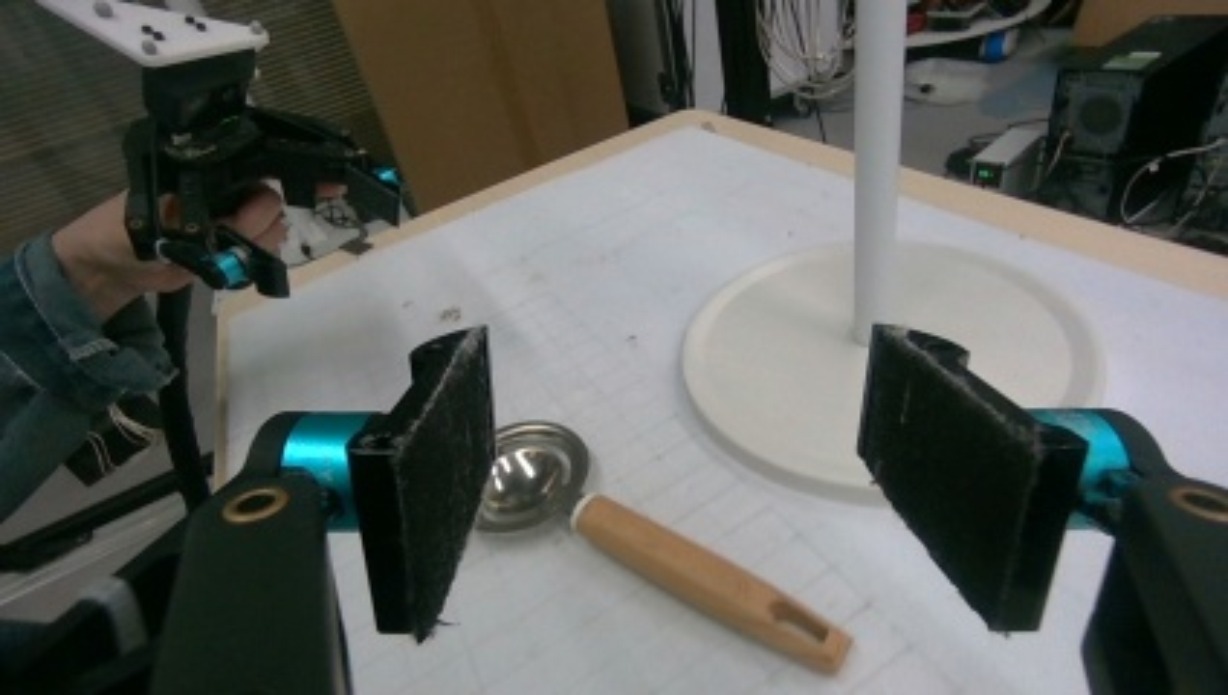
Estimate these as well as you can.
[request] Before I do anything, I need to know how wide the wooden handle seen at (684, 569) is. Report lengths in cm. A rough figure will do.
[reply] 2 cm
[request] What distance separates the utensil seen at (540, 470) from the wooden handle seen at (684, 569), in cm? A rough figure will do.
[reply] 10 cm
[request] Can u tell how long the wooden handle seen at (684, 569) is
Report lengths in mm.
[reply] 119 mm
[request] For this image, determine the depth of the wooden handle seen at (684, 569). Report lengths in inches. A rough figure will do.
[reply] 10 in
